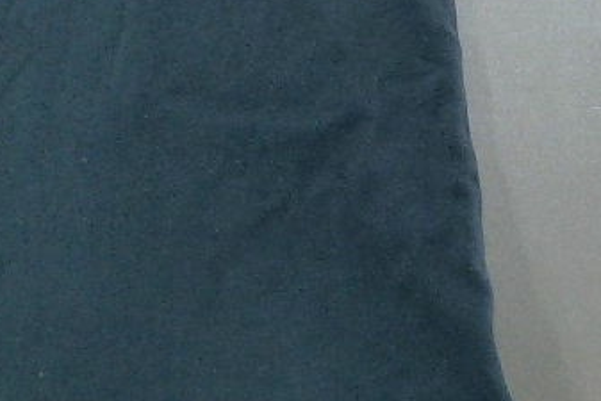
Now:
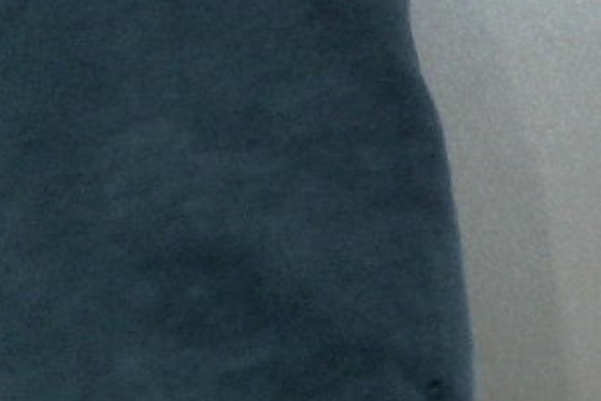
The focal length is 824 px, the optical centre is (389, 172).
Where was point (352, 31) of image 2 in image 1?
[452, 341]
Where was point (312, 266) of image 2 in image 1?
out of view
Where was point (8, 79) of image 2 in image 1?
[204, 366]
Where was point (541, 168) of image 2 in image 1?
out of view
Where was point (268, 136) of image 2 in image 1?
out of view
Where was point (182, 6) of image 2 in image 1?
[326, 310]
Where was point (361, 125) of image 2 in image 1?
out of view
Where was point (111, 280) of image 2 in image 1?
out of view
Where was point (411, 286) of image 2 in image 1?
out of view
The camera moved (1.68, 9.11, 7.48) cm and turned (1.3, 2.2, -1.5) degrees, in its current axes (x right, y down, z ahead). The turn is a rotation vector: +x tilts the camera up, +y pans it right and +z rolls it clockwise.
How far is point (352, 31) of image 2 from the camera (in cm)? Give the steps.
In image 1: (452, 341)
Lens distortion: small
With the camera's turn undone = (452, 341) rotated by (-1.3, -2.2, 1.5) degrees = (416, 361)
Parallax in y = 361 - 31 = 330 px
Pixels from centre = 361 - 172 = 189 px
Depth = (focal length · move down - pixels from centre · move ahead) / parallax = (824 · 9.11 - 189 · 7.48) / 330 = (7506.64 - 1413.72) / 330 = 6092.92 / 330 = 18.5 cm
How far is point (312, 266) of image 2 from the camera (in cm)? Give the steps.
In image 1: out of view, so can't triangulate
Depth by eye ≈ 16.8 cm
